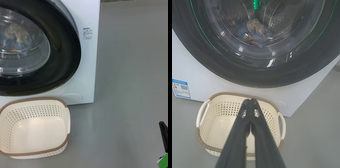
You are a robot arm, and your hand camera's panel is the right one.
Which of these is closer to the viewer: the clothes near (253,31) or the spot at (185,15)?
the spot at (185,15)

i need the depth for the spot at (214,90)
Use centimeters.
46.5 centimeters

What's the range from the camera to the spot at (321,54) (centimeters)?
30.0 centimeters

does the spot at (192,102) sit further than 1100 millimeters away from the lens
no

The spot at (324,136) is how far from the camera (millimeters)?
558 millimeters

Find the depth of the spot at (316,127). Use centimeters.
58.7 centimeters

